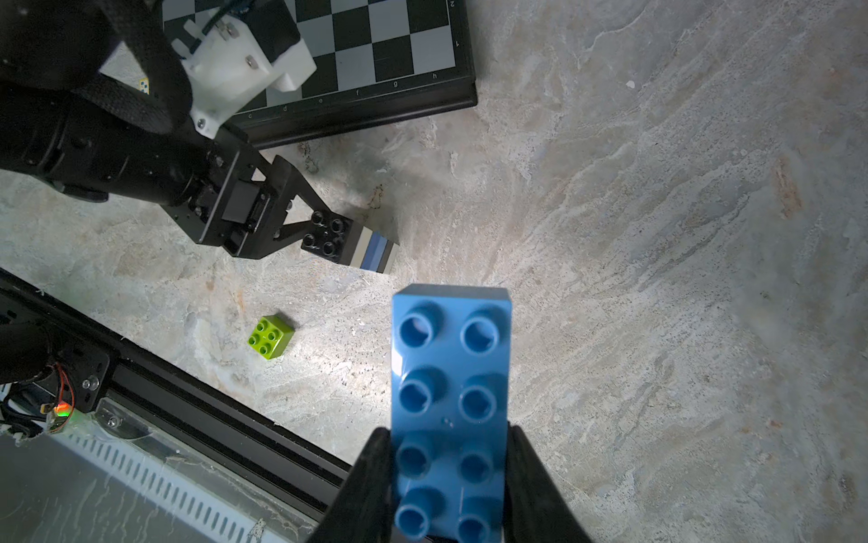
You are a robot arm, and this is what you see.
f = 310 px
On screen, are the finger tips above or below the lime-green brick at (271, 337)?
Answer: In the photo, the finger tips are below the lime-green brick at (271, 337).
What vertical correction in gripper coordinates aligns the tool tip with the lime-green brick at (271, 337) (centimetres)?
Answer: Move the gripper 11.8 cm down.
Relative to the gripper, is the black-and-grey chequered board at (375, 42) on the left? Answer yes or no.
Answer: Yes.
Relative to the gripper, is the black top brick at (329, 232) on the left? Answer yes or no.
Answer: Yes.
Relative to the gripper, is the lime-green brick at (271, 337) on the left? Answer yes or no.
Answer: Yes.
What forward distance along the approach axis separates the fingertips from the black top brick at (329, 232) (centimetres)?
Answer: Looks like 19.5 cm.
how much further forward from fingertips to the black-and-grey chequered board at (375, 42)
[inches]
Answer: 11.8 in ahead.
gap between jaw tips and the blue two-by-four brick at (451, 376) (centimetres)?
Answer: Around 3.2 cm, I'd say.
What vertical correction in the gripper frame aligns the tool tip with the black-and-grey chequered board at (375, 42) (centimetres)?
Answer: Move the gripper 14.0 cm up.
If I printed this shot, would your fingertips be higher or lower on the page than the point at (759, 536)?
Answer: In the shot, the fingertips appear higher than the point at (759, 536).
